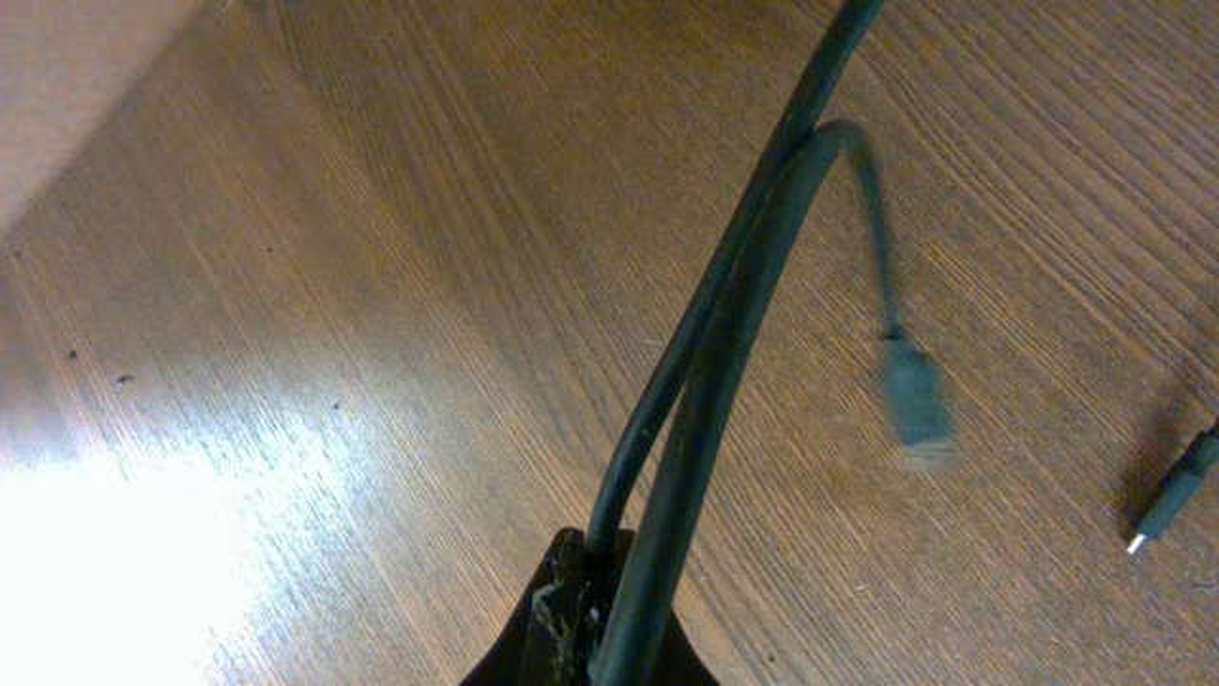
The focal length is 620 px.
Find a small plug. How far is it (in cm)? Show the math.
Pixel: (911, 372)
Edges: (899, 333), (933, 468)
Span in pixels = √((933 - 899)² + (468 - 333)²) = 139 px
Actual span ≈ 4.7 cm
Distance = focal length · actual span / span in pixels = 620 · 4.7 / 139 = 21.0 cm
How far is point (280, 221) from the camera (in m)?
0.30
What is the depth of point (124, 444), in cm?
31.1
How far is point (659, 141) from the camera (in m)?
0.25
